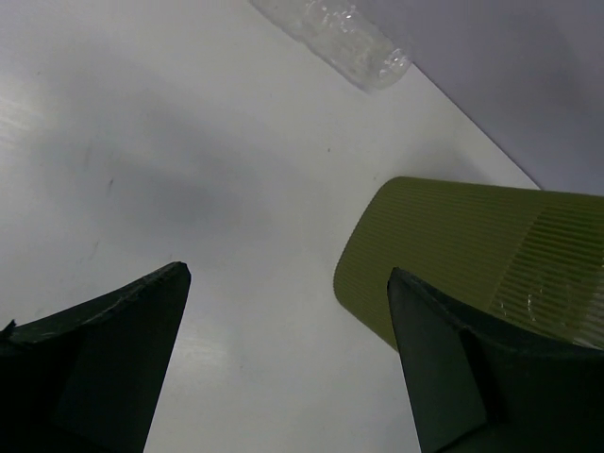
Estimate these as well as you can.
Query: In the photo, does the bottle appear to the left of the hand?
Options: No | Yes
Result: No
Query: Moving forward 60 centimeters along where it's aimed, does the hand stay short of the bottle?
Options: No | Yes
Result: No
